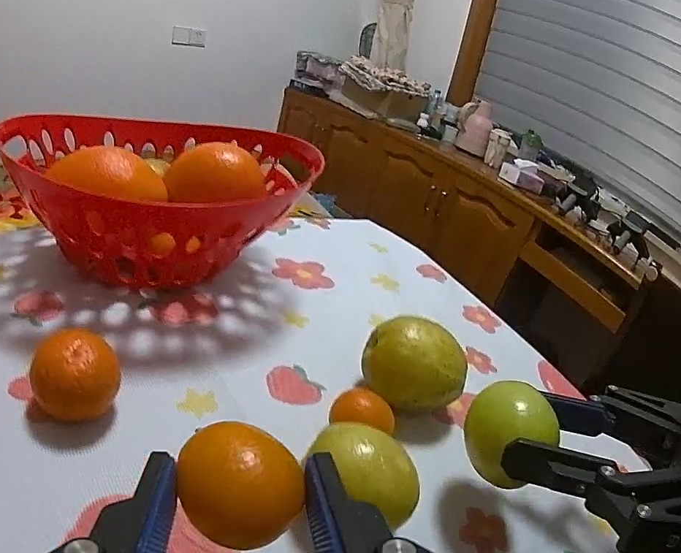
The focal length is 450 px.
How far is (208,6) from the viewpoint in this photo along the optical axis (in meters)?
1.836

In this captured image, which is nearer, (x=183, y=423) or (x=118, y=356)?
(x=183, y=423)

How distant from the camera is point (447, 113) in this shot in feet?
6.414

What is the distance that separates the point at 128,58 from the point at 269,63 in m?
0.745

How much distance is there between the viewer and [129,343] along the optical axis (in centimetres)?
24.6

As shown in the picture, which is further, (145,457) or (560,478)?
(145,457)

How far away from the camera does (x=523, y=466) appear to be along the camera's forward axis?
17.3cm

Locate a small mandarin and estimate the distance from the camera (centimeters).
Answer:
(361, 410), 22.4 centimeters

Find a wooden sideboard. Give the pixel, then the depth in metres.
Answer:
(468, 214), 1.562 metres

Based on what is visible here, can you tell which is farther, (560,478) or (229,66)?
(229,66)

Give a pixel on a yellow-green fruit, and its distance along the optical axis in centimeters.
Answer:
[376, 473], 16.6 centimeters

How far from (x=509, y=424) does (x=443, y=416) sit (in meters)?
0.096

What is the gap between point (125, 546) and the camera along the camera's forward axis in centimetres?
6.7

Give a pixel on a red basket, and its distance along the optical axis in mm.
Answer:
(161,250), 258 mm

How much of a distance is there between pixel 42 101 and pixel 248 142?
182.7cm

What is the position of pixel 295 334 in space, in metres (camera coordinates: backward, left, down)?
(-0.309, 0.031, 0.040)

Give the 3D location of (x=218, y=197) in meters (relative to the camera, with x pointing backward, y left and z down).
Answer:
(-0.309, 0.085, -0.058)

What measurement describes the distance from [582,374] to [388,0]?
193.2 cm

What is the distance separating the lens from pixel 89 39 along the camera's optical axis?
1.583m

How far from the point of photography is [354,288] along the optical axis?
39.7 centimetres

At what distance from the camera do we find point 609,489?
5.75 inches
